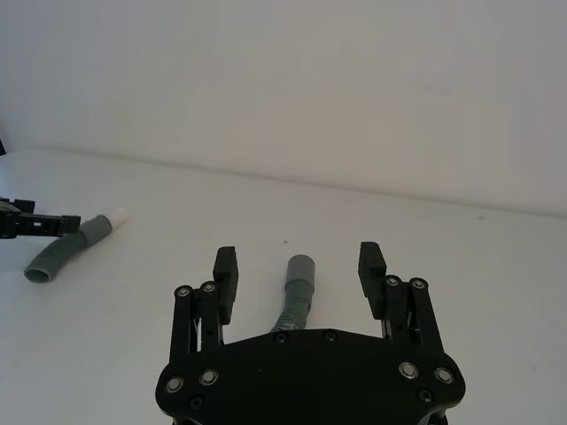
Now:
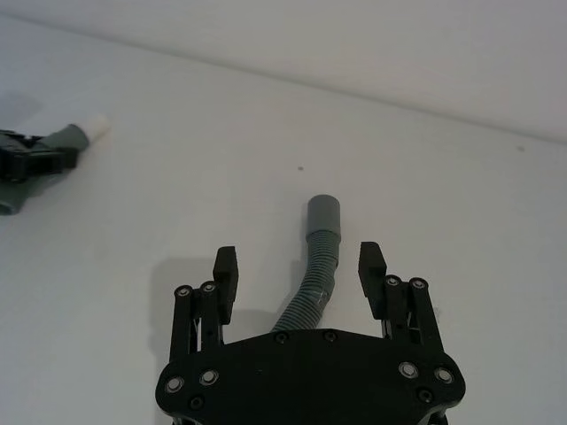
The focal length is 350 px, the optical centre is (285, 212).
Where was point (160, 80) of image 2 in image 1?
[173, 184]
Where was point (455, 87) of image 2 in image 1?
[407, 173]
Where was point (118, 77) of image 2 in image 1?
[140, 184]
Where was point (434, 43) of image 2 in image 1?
[382, 142]
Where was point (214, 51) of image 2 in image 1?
[216, 162]
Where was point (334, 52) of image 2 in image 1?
[308, 155]
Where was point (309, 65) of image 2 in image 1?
[291, 167]
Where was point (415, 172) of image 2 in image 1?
[381, 239]
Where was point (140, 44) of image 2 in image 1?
[159, 161]
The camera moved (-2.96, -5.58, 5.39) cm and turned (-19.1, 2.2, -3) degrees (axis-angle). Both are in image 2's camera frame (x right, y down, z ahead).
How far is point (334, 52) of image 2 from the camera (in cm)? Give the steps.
Match in image 1: (308, 155)
Lens distortion: small
Corrected for the turn = (308, 155) rotated by (19.1, -2.2, 3) degrees = (303, 25)
Disparity in x = 303 − 334 = -31 px
Pixels from centre = 303 − 285 = 18 px
Depth = (focal length × move right − pixels from centre × move ahead) ÷ disparity = (350 × (-2.96) − 18 × 5.39) ÷ (-31) = (-1036 − 97.02) ÷ (-31) = -1133.02 ÷ (-31) = 36.5 cm
